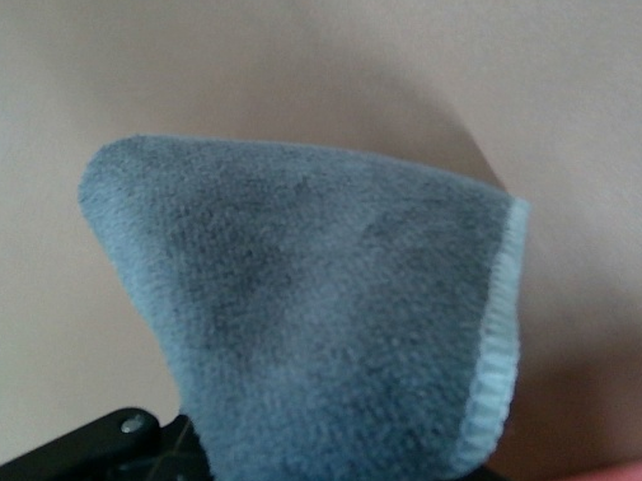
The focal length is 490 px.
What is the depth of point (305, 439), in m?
0.09
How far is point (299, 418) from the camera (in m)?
0.09
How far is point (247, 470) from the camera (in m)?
0.09
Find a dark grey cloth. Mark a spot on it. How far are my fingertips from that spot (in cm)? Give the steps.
Where the fingertips would meet: at (272, 373), depth ≈ 16.4 cm
Dark grey cloth: at (324, 290), depth ≈ 11.7 cm
Ahead = object depth − fingertip depth = 11.7 − 16.4 = -4.7 cm
Right of the fingertips ≈ 1.6 cm
Down from the fingertips ≈ -3.7 cm
Distance = √(ahead² + right² + down²) = √((-4.7)² + 1.6² + (-3.7)²) = 6.2 cm
